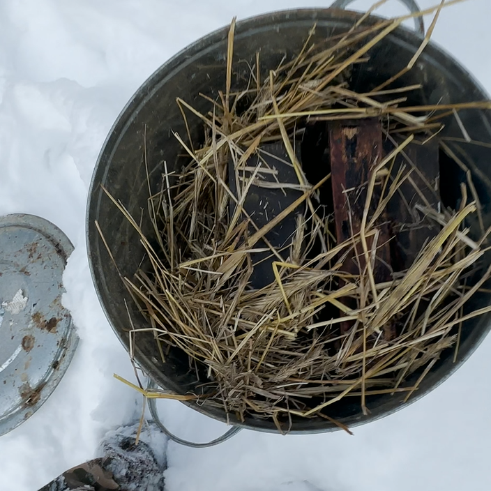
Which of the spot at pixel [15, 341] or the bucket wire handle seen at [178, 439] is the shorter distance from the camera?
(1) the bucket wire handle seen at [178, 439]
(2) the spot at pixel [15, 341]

(1)

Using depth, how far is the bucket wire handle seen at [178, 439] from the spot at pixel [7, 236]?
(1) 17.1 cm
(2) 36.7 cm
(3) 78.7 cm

(2)

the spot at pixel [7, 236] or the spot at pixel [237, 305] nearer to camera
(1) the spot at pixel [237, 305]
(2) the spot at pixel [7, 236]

(1)

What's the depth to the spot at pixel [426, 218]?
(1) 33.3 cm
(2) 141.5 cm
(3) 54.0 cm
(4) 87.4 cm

(3)

